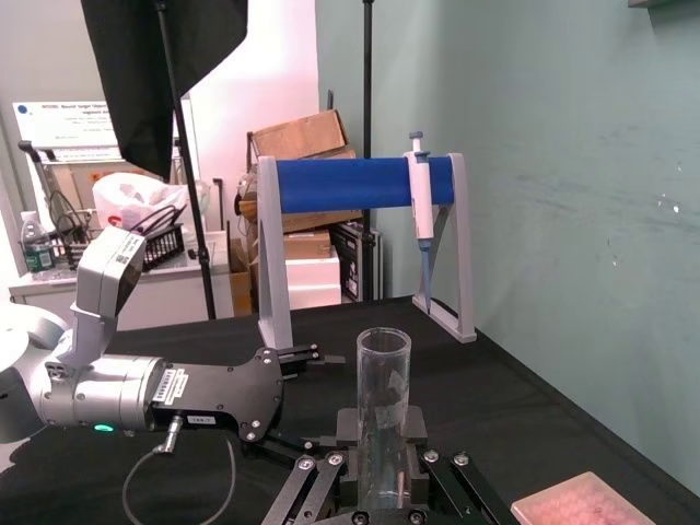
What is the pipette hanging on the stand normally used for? Measuring and transferring small liquid volumes
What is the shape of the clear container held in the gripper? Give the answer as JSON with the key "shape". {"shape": "cylinder"}
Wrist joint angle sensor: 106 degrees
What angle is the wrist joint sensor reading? The wrist joint sensor is reading 106 degrees.
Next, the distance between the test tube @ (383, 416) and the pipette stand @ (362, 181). about 473 millimeters
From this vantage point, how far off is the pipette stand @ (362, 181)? about 588 millimeters
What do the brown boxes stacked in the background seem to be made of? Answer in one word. Cardboard
